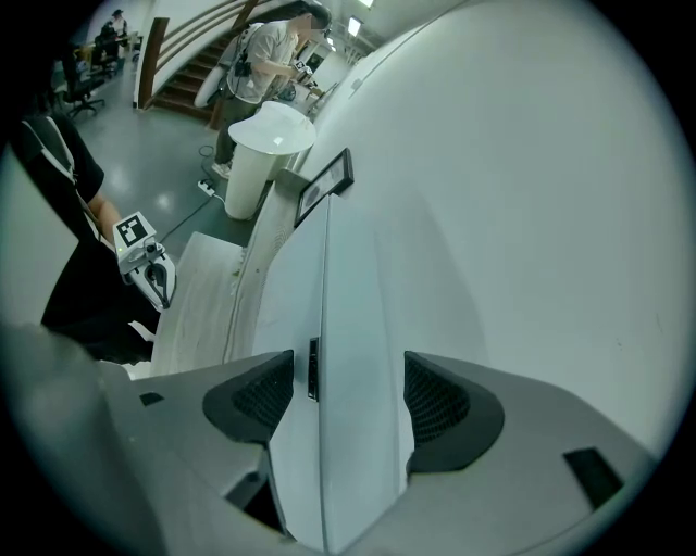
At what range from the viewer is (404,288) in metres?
0.16

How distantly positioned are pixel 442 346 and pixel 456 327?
1.9cm

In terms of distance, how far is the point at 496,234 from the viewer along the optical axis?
0.329 ft

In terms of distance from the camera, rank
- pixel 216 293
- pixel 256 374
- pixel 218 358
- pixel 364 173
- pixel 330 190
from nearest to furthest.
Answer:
pixel 256 374 < pixel 364 173 < pixel 330 190 < pixel 218 358 < pixel 216 293

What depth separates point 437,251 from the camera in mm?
141

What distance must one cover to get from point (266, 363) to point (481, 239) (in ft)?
0.55

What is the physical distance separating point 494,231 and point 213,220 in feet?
5.38

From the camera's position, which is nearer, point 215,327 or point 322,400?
point 322,400

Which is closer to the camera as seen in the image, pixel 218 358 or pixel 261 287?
pixel 261 287

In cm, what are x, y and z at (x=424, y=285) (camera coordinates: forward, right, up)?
(14.3, 7.1, -1.0)

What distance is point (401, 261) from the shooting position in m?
0.17

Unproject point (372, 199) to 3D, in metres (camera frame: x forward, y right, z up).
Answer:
(0.249, 0.040, 0.121)

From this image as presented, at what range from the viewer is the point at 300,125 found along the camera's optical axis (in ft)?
3.59

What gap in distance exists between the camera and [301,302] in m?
0.12

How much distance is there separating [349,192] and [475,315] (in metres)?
0.31

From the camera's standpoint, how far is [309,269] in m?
0.12

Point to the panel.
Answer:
[348,327]

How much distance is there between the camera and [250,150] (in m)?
0.76
